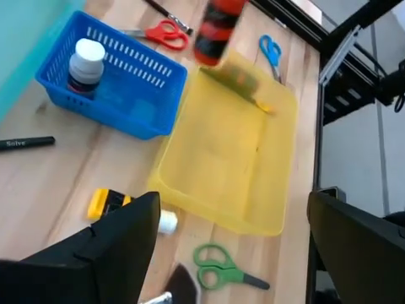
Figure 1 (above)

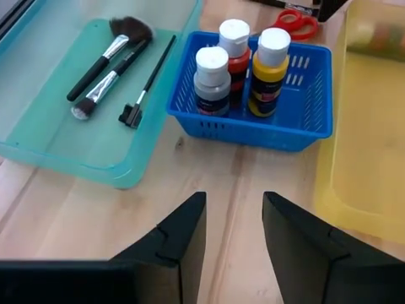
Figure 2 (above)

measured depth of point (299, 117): 30.9 cm
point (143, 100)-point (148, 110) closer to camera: point (148, 110)
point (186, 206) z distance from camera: 9.0 cm
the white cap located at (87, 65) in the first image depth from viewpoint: 27.3 cm
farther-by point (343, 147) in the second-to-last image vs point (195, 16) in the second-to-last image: 164.4 cm
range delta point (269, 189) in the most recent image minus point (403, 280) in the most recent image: 23.6 cm
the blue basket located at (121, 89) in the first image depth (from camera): 38.6 cm
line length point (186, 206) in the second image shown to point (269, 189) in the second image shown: 20.0 cm
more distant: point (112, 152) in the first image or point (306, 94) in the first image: point (306, 94) in the first image
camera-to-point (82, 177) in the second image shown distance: 28.7 cm
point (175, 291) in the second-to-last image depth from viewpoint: 32.5 cm
